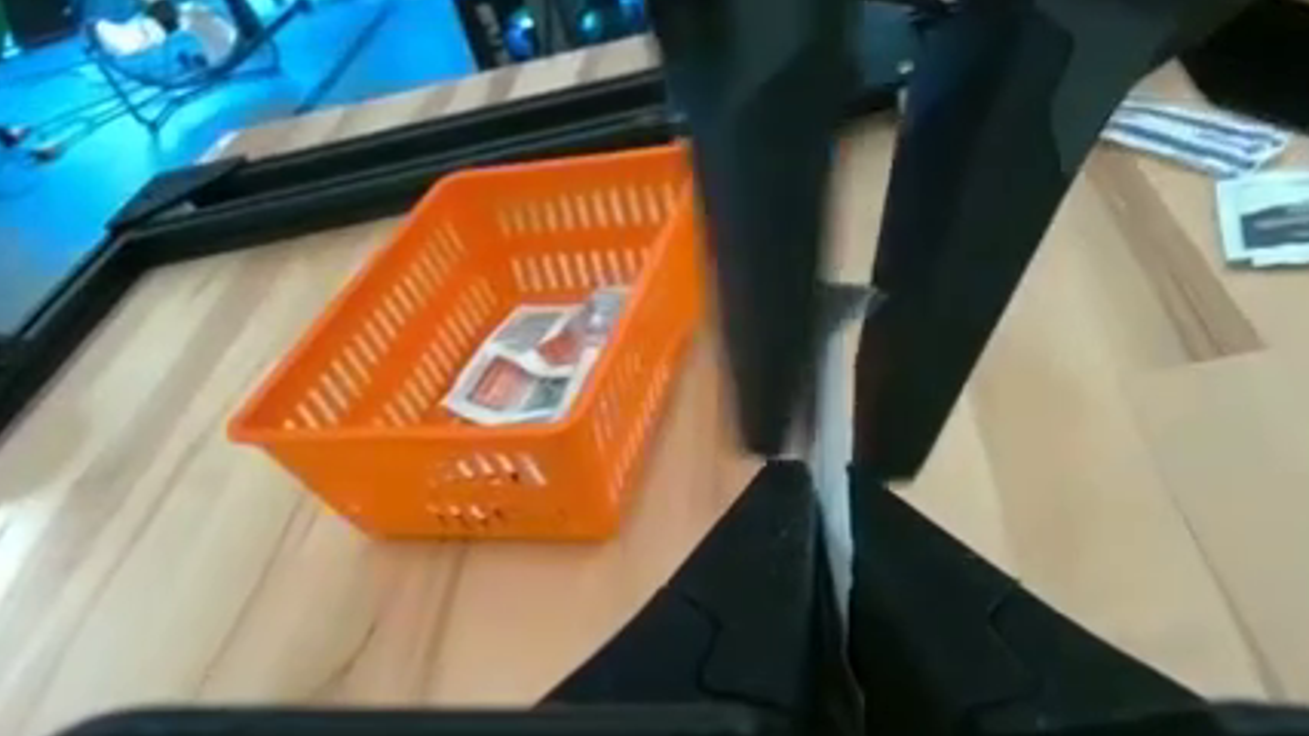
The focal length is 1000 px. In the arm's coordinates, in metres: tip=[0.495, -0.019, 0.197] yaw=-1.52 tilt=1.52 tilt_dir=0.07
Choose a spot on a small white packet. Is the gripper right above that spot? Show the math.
Small white packet: at (1307, 219)
Going straight down, the gripper lands at: (815, 513)
Offset right in the picture: about 0.174 m
Offset up in the picture: about 0.237 m
Picture right, in the arm's axes = (cos(yaw), sin(yaw)) = (cos(-1.52), sin(-1.52)) = (0.051, -0.999)
Picture up, in the arm's axes = (-sin(yaw), cos(yaw)) = (0.999, 0.051)
Move = offset right * picture right + offset up * picture up = 0.174 * (0.051, -0.999) + 0.237 * (0.999, 0.051) = (0.246, -0.162) m
Goal = tip + move = (0.495, -0.019) + (0.246, -0.162) = (0.741, -0.181) m
Length of the move = sqrt(0.246^2 + (-0.162)^2) = 0.295 m
Lined up (within 0.02 m)? 0.295 >= 0.02, so no
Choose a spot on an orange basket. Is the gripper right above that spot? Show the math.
Orange basket: at (528, 234)
Going straight down, the gripper lands at: (815, 513)
Offset right in the picture: about -0.102 m
Offset up in the picture: about 0.295 m
Picture right, in the arm's axes = (cos(yaw), sin(yaw)) = (cos(-1.52), sin(-1.52)) = (0.051, -0.999)
Picture up, in the arm's axes = (-sin(yaw), cos(yaw)) = (0.999, 0.051)
Move = offset right * picture right + offset up * picture up = -0.102 * (0.051, -0.999) + 0.295 * (0.999, 0.051) = (0.290, 0.117) m
Goal = tip + move = (0.495, -0.019) + (0.290, 0.117) = (0.785, 0.098) m
Length of the move = sqrt(0.290^2 + 0.117^2) = 0.313 m
Lined up (within 0.02 m)? 0.313 >= 0.02, so no
